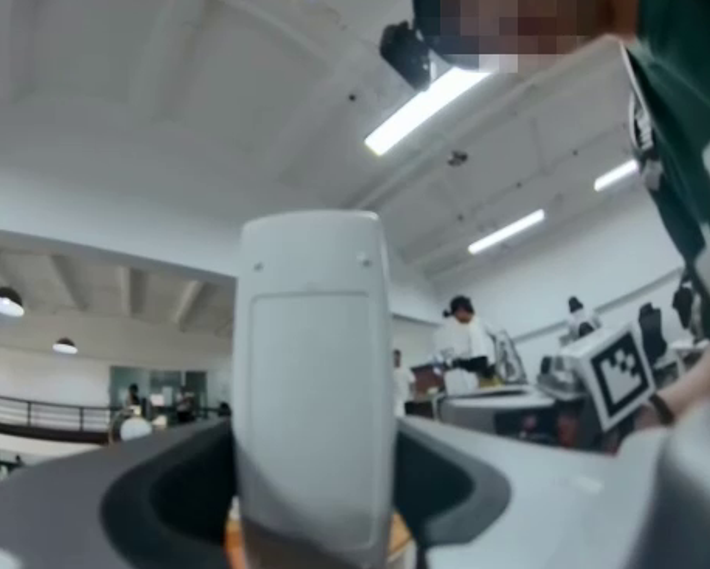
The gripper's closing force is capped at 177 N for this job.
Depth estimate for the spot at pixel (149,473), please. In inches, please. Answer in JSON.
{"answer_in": 1.2}
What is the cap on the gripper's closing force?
The closing force is capped at 177 N.
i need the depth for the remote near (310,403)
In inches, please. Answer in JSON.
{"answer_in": 2.8}
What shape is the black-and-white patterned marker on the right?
It is square.
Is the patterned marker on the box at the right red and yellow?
No, it's black and white.
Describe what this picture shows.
A pale, upright rectangular object is held close to the camera between dark gripper parts, with people and equipment in a large white-walled room behind it.
